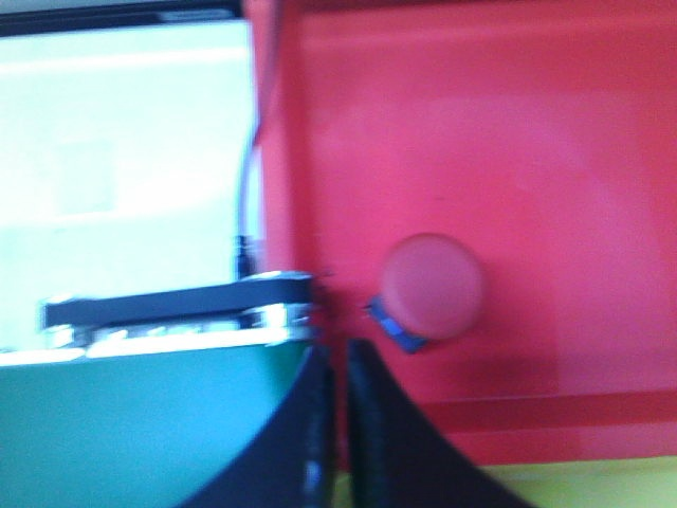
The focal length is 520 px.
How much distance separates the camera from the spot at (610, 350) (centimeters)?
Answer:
About 24.6 cm.
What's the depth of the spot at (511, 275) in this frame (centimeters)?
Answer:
About 25.6 cm.
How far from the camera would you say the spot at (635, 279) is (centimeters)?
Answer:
About 25.4 cm.
